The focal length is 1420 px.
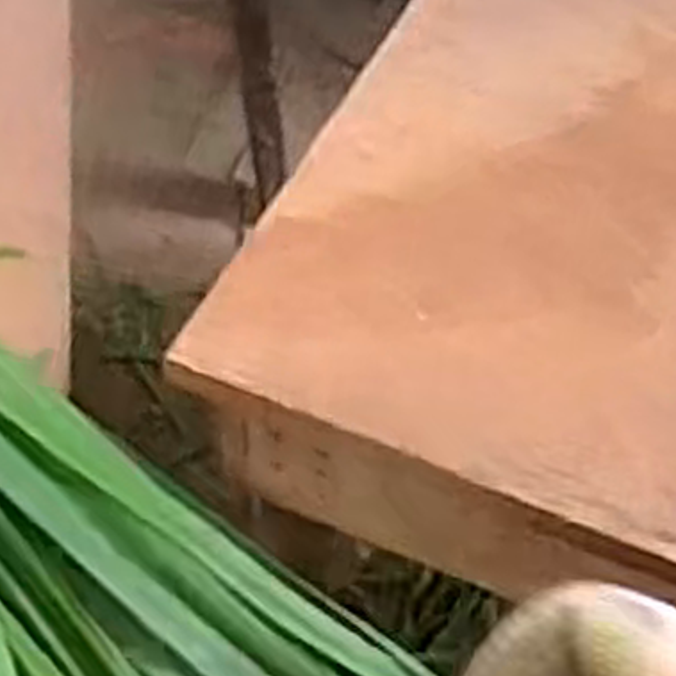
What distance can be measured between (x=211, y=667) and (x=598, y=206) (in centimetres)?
37.6

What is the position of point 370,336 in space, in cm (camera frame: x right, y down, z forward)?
(1.3, -0.1, 58.4)

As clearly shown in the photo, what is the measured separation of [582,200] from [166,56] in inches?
30.68

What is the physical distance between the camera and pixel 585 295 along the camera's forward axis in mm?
609

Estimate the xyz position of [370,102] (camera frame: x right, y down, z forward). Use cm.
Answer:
(1.5, -11.1, 66.5)

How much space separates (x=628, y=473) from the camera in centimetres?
55.1

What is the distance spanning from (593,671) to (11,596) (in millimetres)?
117

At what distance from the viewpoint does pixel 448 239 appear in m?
0.618

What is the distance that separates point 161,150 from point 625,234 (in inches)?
27.97

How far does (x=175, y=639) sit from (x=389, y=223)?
13.08 inches

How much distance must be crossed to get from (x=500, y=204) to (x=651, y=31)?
14.5 cm

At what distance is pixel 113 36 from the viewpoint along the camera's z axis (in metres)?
1.338

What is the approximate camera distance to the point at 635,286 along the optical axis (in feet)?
2.012

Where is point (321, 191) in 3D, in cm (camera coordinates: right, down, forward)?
(-0.7, -6.5, 62.9)

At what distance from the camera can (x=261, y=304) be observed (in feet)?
1.931

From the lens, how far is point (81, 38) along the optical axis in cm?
132.4

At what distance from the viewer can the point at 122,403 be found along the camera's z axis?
3.402 feet

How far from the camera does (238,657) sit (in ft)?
1.045
